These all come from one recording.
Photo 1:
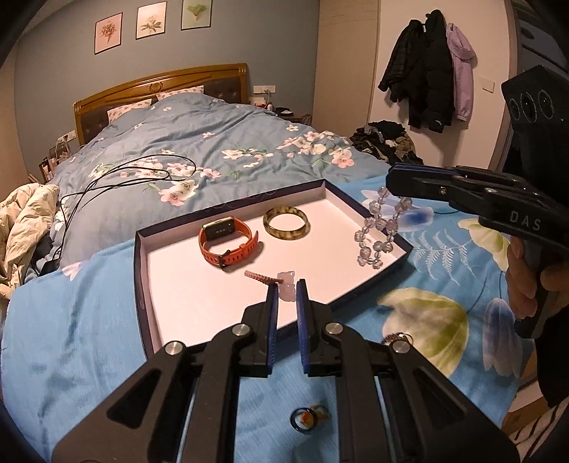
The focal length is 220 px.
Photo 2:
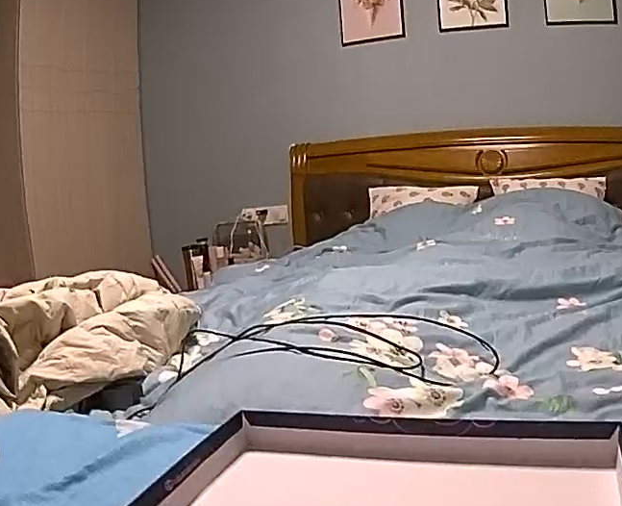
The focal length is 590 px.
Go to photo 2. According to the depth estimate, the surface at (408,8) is 2464 mm from the camera.
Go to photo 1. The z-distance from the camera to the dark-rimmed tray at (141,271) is 208 mm.
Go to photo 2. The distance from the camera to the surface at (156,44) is 3083 mm.
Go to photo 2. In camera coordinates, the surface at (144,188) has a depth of 3224 mm.
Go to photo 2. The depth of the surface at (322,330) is 913 mm.
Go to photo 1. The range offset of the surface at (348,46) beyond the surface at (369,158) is 799 mm.
